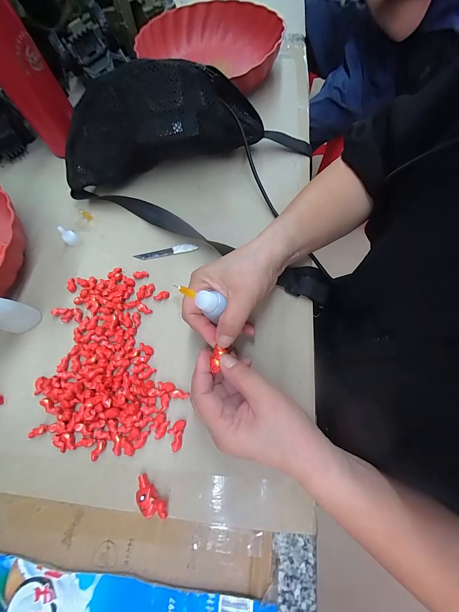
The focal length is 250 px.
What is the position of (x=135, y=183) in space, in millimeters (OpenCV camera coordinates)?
(-131, -169, 342)

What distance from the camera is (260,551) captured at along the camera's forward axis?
0.683 feet

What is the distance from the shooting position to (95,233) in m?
0.338

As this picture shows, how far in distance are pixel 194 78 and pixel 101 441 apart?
1.331ft

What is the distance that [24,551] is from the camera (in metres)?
0.212

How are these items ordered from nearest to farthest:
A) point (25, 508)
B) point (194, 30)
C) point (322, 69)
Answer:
point (25, 508)
point (194, 30)
point (322, 69)

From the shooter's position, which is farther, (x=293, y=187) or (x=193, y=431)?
(x=293, y=187)

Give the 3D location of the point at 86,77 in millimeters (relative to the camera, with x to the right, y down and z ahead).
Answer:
(-201, -323, 349)

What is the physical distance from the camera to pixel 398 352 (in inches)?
7.32

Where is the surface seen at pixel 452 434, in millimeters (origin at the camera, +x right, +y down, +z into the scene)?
(140, 81, 155)

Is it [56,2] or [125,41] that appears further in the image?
[125,41]

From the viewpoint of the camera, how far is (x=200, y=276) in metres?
0.224

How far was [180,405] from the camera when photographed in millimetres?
251

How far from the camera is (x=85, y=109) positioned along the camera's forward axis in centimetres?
29.1

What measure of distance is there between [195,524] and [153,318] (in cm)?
19.9

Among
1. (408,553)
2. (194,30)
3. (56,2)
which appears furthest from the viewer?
(194,30)

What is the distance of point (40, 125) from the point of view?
0.357 meters

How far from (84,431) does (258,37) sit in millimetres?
688

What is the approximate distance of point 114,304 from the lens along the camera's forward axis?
28.4 centimetres

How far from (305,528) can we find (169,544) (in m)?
0.117

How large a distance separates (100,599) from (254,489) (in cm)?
14.6

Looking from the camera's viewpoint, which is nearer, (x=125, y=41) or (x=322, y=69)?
(x=125, y=41)

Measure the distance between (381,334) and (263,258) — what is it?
11.8 centimetres
